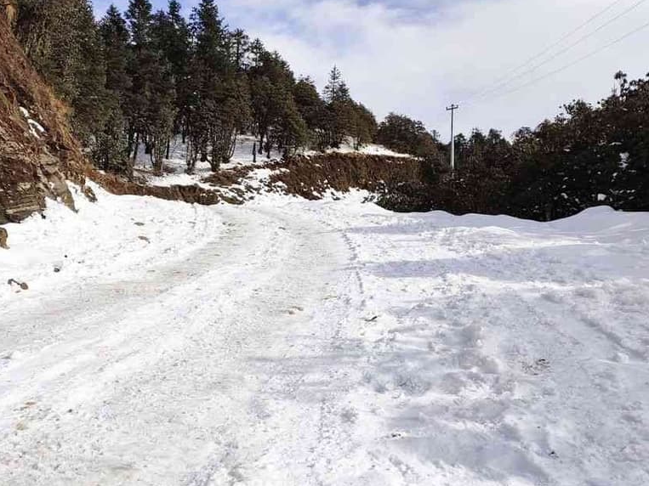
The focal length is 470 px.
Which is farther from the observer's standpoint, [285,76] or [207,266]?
[285,76]

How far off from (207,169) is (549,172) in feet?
94.1

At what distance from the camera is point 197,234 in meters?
13.7

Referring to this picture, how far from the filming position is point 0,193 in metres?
9.54

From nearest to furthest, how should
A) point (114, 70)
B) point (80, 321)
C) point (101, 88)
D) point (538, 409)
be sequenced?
point (538, 409), point (80, 321), point (101, 88), point (114, 70)

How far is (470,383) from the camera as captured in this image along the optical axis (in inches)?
166

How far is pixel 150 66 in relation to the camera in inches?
1641

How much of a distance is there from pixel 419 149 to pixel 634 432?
77682mm

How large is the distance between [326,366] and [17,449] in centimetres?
261

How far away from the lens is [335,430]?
3.45 meters

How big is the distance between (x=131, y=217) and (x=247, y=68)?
54.6m

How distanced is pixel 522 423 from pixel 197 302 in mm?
4480

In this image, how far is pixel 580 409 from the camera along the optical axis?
378 cm

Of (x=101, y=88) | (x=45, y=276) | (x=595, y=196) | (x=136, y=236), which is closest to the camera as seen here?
(x=45, y=276)

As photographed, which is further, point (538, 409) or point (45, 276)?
point (45, 276)

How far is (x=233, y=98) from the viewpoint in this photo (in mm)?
44236

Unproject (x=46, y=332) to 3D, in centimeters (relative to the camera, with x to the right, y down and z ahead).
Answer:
(-317, 102, 518)

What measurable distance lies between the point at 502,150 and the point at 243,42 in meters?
43.8

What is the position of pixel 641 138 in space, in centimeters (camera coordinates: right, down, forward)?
(1192, -391, 1891)

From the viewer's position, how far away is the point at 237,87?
4620 cm

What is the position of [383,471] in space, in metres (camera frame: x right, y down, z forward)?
(0.37, 1.44, 2.99)

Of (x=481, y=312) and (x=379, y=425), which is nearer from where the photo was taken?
(x=379, y=425)

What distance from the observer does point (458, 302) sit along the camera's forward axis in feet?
21.9
